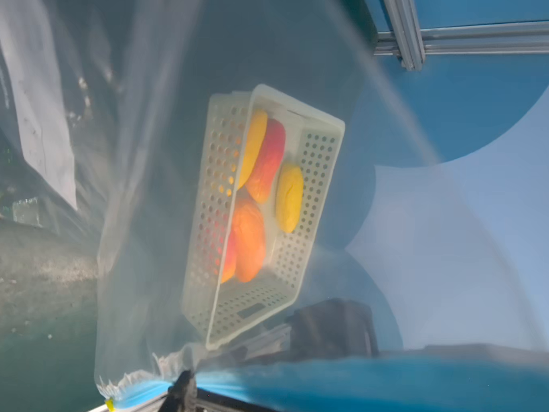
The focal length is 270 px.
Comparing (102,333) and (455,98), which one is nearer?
(102,333)

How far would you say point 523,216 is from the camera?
0.55m

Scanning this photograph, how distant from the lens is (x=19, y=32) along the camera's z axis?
184 mm

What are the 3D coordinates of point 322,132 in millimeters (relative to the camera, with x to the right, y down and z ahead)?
(76, -112, 471)

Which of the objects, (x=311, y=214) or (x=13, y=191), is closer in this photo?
(x=13, y=191)

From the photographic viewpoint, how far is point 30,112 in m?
0.20

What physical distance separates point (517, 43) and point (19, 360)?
85.6cm

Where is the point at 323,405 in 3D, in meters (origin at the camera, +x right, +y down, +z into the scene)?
(0.012, 0.046, 0.066)

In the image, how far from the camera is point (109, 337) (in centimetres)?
31.8

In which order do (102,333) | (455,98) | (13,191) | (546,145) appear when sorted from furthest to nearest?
(455,98), (546,145), (102,333), (13,191)

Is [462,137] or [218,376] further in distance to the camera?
[462,137]

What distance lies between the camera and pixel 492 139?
570 millimetres

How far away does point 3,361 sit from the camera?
23.2 cm

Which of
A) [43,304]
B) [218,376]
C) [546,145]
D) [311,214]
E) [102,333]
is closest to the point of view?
[218,376]

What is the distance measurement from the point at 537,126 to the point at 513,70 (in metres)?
0.10

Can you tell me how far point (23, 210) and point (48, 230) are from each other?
2.8cm

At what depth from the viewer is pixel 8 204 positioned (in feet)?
0.67

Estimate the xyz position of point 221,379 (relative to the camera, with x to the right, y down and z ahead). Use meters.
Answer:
(-0.022, 0.068, 0.107)

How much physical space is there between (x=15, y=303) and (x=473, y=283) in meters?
0.71

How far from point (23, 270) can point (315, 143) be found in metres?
0.42

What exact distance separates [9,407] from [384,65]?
2.742ft

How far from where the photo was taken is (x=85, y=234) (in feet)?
0.86

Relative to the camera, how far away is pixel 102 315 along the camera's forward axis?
305 millimetres
